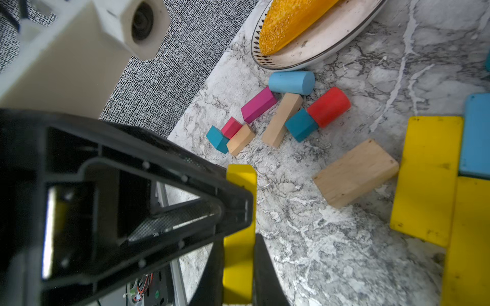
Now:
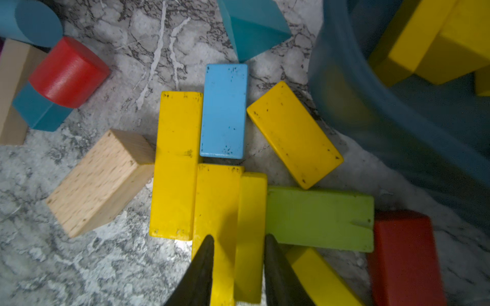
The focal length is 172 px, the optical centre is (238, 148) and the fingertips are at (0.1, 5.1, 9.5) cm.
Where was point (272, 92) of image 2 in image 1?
out of view
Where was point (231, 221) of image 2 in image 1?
out of view
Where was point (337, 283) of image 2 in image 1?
out of view
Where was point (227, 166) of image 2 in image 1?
out of view
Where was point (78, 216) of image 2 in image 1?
[338, 191]
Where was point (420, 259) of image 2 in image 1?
out of view
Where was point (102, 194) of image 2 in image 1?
[360, 180]
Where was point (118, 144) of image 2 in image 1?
[378, 148]
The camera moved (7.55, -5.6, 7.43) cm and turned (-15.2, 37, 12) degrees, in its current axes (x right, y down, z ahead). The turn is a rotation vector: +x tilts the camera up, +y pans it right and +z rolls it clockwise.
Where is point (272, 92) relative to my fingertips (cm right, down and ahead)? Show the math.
In image 1: out of view, so can't triangulate
Depth by eye ≈ 10.8 cm
Right of the camera ≈ 2.2 cm
Down from the camera ≈ -3.3 cm
From the fingertips = (right, down, depth) - fingertips = (2.2, -3.3, 10.8) - (0.1, 5.1, 9.5) = (2.1, -8.4, 1.3) cm
Would closing now pinch that exact spot? no
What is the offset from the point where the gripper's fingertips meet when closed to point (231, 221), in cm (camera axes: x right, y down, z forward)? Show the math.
In image 1: out of view, so can't triangulate
Depth by eye ≈ 10.5 cm
Right of the camera ≈ -0.4 cm
Down from the camera ≈ 4.1 cm
From the fingertips = (right, down, depth) - fingertips = (-0.4, 4.1, 10.5) - (0.1, 5.1, 9.5) = (-0.5, -1.0, 1.0) cm
Would closing now pinch that exact spot? maybe
